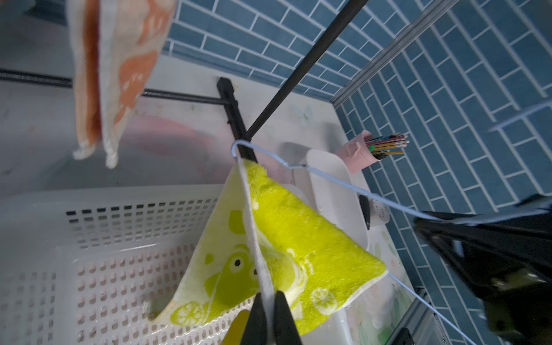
real distance the spot at pixel [210, 138] to the spot at pixel [51, 153]:
213 mm
the spot at pixel [168, 122] z-depth:
344 mm
the spot at pixel [433, 194] vs the spot at pixel [51, 153] nearer:
the spot at pixel [51, 153]
the spot at pixel [270, 189] camera distance:
161 mm
the spot at pixel [241, 117] depth from viewpoint:
420 mm
the spot at pixel [64, 221] distance from lens:
171 mm
camera-to-spot at pixel [210, 138] distance:
381 mm
distance between the spot at pixel [241, 117] and the spot at pixel [433, 194]:
631 mm
